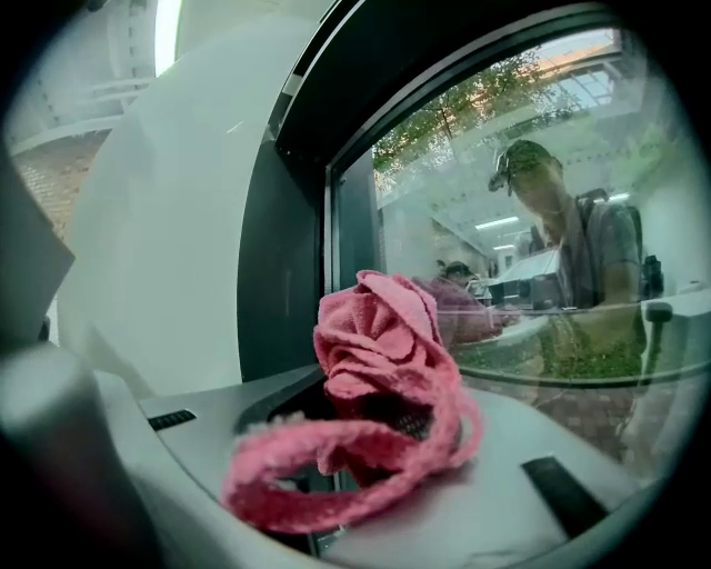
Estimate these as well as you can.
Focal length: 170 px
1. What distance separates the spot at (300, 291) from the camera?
18.4 centimetres
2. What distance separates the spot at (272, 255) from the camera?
16.9 centimetres
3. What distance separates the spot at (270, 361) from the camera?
16.1 centimetres
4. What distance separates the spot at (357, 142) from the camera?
17.1 centimetres
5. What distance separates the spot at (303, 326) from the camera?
18.3 centimetres
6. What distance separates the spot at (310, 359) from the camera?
18.3 centimetres
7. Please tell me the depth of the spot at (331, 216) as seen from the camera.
21.0 centimetres
